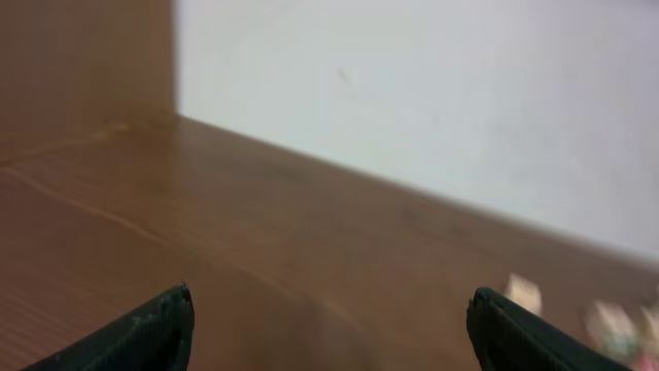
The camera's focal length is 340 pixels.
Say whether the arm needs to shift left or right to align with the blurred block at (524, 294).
right

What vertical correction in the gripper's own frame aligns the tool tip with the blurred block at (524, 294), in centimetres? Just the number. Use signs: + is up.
-19.1

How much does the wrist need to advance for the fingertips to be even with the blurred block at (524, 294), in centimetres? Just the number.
20.1

